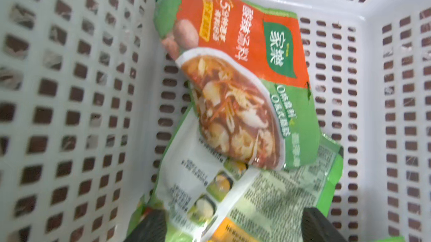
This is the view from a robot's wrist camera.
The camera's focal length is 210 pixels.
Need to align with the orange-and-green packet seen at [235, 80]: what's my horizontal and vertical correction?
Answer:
Right: 0.1 in, up: 1.3 in
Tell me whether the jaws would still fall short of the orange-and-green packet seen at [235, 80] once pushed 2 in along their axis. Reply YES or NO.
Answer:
YES
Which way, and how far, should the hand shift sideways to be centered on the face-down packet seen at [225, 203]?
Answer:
Left: 0.2 in
